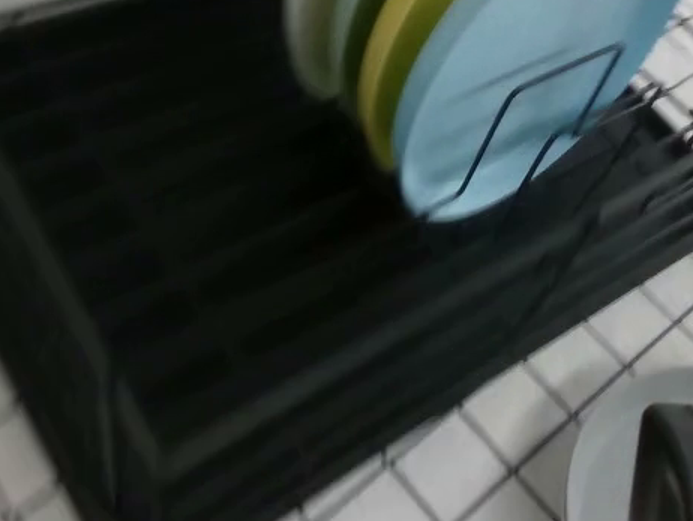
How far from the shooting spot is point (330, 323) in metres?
0.44

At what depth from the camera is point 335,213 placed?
0.48 meters

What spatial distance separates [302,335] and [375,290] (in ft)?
0.16

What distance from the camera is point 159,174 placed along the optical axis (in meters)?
0.47

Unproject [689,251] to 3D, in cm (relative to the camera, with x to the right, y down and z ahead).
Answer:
(20.0, -0.5, 53.1)

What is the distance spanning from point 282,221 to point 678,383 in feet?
0.71

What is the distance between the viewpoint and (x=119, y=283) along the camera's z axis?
17.09 inches

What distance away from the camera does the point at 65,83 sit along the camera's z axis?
1.634 feet

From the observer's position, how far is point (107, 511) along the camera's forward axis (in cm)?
38.1

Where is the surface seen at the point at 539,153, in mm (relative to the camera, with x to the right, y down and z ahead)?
(103, -57, 483)

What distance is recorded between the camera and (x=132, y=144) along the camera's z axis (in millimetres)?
483

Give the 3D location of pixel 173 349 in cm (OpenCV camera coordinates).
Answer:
(-7.9, 4.0, 41.9)

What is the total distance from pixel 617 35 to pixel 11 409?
0.34m

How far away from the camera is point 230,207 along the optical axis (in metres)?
0.47

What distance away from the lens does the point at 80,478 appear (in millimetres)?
395

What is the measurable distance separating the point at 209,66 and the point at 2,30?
0.11 m

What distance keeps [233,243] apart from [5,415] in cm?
13.0

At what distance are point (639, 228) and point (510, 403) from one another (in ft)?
0.41
